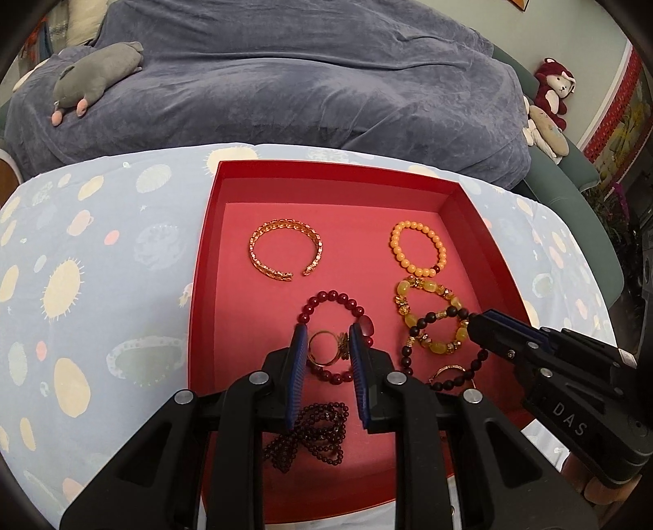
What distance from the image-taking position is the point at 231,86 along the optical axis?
521mm

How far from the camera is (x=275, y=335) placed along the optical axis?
16.3 cm

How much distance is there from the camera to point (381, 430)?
0.066 m

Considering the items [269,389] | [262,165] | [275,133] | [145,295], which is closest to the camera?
[269,389]

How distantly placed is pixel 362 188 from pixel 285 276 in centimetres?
11.4

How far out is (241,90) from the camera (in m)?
0.526

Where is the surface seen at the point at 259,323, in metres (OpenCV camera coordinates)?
(-0.047, 0.041, 0.165)

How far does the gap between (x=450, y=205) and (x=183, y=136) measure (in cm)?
67.7

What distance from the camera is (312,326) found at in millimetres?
172

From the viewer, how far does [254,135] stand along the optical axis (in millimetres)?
606

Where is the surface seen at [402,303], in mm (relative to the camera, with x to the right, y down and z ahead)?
(60, 31, 192)

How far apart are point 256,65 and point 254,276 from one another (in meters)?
0.808

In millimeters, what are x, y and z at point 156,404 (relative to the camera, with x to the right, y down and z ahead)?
(-111, 91, 117)

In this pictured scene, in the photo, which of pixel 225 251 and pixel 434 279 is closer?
pixel 225 251

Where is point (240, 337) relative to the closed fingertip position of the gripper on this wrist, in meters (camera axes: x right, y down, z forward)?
(-0.058, 0.014, 0.026)

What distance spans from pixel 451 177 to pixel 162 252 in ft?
1.273

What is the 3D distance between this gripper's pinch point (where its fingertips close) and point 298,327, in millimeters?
21

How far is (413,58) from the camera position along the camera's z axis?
2.559 ft

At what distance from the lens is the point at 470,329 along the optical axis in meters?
0.138

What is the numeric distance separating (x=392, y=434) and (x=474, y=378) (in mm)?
88

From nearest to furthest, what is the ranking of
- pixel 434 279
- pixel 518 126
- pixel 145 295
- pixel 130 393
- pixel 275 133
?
pixel 130 393
pixel 145 295
pixel 434 279
pixel 275 133
pixel 518 126

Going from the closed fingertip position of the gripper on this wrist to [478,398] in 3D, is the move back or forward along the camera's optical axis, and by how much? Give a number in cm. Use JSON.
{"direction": "back", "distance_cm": 7.0}

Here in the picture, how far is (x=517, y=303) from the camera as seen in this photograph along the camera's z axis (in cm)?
16.7

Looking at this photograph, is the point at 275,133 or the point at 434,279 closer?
the point at 434,279

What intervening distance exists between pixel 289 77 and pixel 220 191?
0.626 meters

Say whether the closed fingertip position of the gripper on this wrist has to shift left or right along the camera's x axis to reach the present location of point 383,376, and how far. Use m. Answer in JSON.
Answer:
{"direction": "right", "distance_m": 0.020}

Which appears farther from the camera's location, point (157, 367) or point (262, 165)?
point (262, 165)
